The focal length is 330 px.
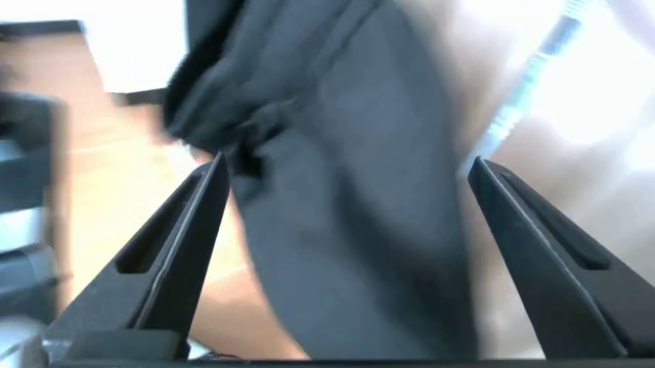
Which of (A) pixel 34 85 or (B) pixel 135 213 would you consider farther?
(A) pixel 34 85

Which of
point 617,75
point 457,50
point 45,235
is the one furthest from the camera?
point 457,50

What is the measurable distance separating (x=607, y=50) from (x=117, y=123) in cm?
195.3

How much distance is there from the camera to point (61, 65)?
194.9 centimetres

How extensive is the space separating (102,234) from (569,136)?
1.56 meters

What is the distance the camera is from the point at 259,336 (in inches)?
45.88

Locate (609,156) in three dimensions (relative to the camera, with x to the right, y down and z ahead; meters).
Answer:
(0.451, -0.045, 0.513)

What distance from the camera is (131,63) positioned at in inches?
66.43

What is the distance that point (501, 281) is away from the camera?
0.79m

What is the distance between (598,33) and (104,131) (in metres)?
1.94

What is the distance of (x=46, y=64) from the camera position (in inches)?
76.26

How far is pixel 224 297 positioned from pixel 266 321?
7.25 inches

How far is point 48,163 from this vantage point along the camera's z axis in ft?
1.47

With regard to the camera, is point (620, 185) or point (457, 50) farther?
point (457, 50)

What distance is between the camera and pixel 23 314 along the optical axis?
1.164 ft

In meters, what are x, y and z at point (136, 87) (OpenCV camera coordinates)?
(-1.010, -0.530, 1.773)

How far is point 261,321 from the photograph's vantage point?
1198 mm

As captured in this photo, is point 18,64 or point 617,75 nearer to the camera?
point 617,75

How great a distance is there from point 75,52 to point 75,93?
1.406 feet

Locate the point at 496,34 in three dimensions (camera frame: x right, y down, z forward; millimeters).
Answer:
(342, -299, 645)

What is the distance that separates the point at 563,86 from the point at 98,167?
176.0cm

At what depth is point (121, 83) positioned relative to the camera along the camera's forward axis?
1.74 meters

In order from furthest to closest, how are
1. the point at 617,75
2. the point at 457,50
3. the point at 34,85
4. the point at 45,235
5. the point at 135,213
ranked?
the point at 34,85 > the point at 135,213 > the point at 457,50 > the point at 617,75 > the point at 45,235
